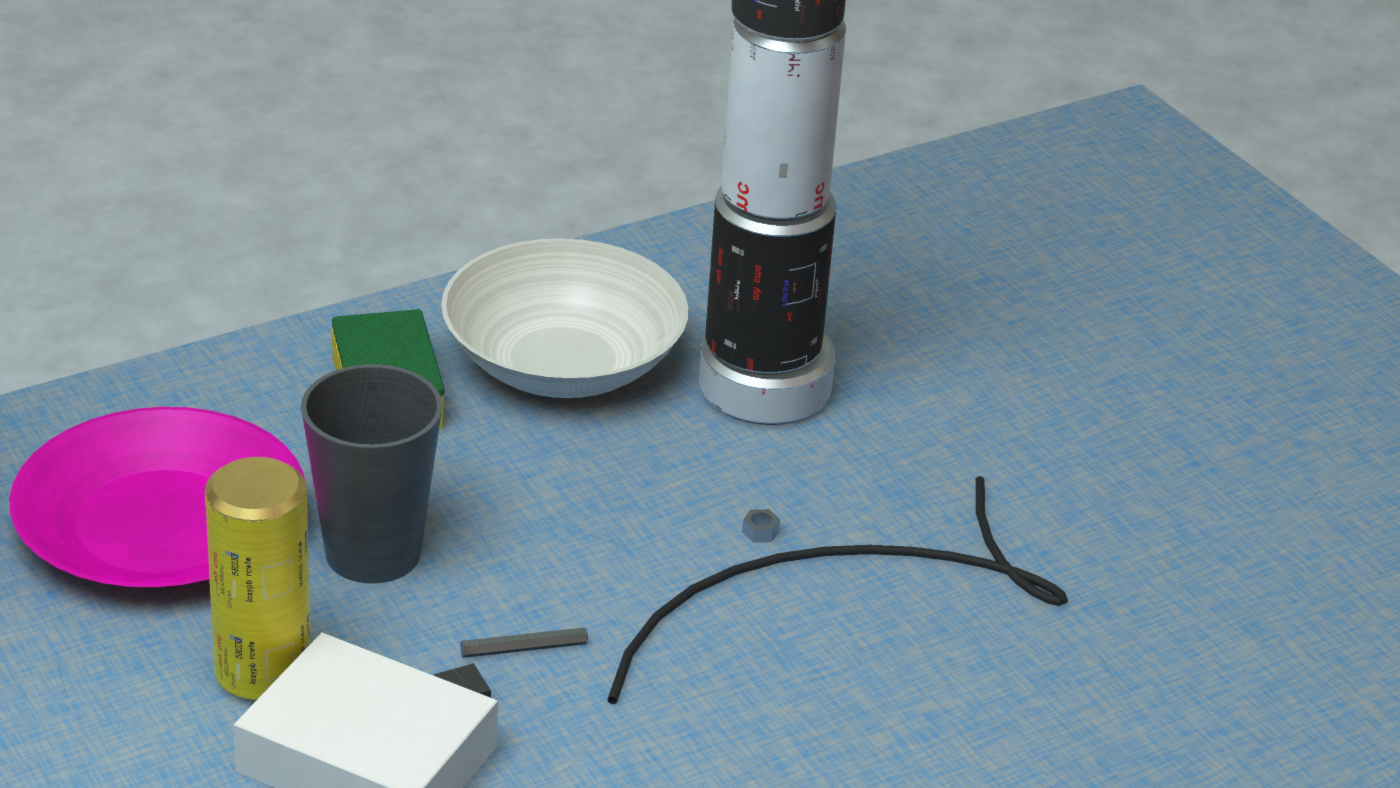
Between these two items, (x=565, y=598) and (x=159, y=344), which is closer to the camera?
(x=565, y=598)

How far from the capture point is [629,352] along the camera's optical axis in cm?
188.7

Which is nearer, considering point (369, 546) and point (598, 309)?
point (369, 546)

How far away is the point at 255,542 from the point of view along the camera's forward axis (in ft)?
5.042

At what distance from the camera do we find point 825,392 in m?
1.848

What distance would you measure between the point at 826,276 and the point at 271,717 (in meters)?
0.466

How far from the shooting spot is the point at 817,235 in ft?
5.808

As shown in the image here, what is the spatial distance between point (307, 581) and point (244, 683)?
0.068 meters

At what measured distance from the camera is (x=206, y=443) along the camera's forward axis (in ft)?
5.805

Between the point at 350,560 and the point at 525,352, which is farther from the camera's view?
the point at 525,352

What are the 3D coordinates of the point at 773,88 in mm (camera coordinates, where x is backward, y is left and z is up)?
(-1707, -43, 178)

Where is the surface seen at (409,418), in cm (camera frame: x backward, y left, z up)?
(-169.2, 16.8, -1.4)

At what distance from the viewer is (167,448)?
176.8 centimetres

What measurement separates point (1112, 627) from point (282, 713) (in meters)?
0.485

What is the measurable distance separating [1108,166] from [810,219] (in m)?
0.424

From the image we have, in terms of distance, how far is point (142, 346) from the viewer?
309.5 cm

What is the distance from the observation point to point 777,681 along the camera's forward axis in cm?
164.6
